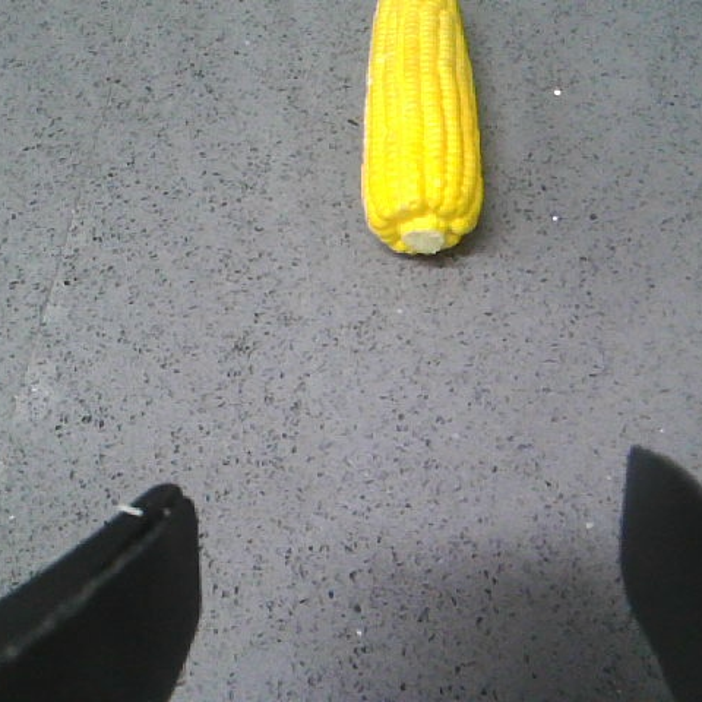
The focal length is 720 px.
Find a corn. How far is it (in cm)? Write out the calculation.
Position in the image: (423, 174)
Endpoints: (364, 127), (477, 127)
Size in the image = 477 - 364 = 113 px
Actual size ~ 4.9 cm
Distance from the camera = focal length * actual size / size in the image = 720 * 4.9 / 113 = 31.2 cm
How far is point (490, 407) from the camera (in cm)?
28.8
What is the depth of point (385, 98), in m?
0.32
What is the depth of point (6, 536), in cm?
25.9
